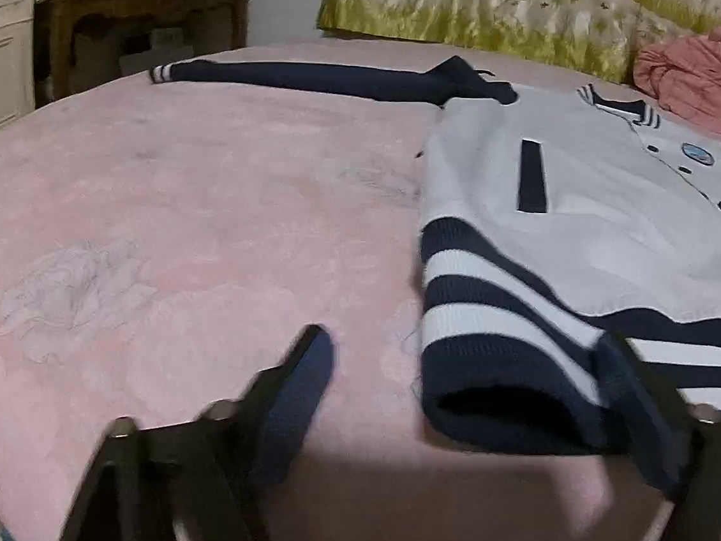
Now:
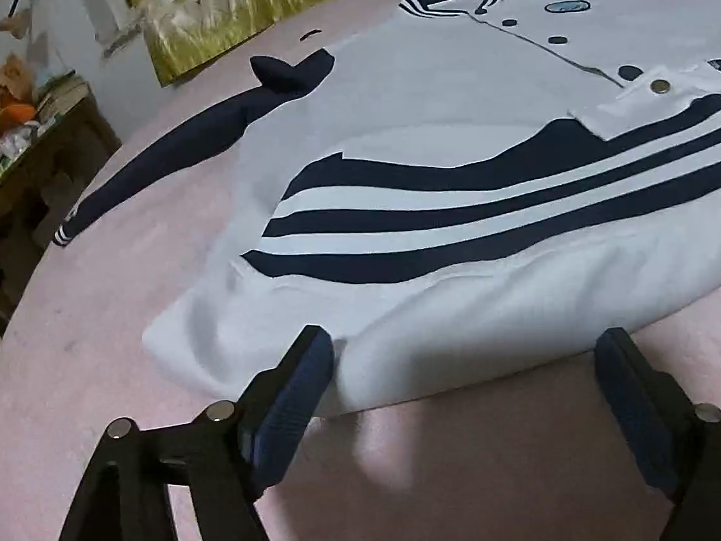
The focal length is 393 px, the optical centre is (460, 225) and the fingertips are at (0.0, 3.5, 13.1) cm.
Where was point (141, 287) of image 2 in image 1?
[271, 162]
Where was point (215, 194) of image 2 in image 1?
[392, 140]
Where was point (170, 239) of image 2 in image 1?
[326, 145]
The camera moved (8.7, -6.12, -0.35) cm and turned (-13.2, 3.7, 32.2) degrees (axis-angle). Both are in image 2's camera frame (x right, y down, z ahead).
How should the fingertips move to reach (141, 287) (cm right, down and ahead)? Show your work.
In image 1: (271, 162)
Lens distortion: too large to triangulate
Estimated depth ≈ 21.7 cm
Right of the camera ≈ -23.7 cm
Down from the camera ≈ 4.6 cm
From the fingertips = (right, down, depth) - fingertips = (-23.7, 4.6, 21.7) - (0.0, 3.5, 13.1) = (-23.7, 1.1, 8.6) cm
Between the fingers? no
